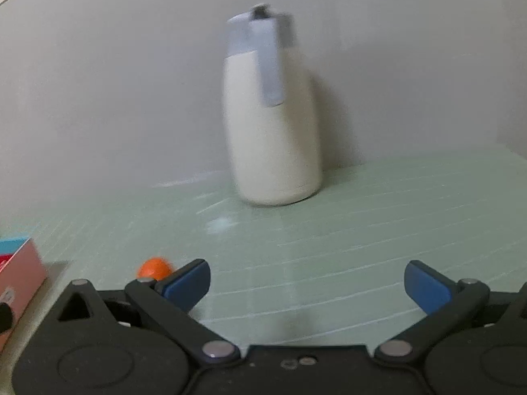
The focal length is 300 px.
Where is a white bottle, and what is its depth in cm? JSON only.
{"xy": [265, 149], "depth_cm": 37.4}
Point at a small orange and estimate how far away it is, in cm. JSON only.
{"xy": [157, 267], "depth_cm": 23.6}
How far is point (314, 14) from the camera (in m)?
0.441
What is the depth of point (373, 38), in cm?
46.8
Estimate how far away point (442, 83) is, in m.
0.513
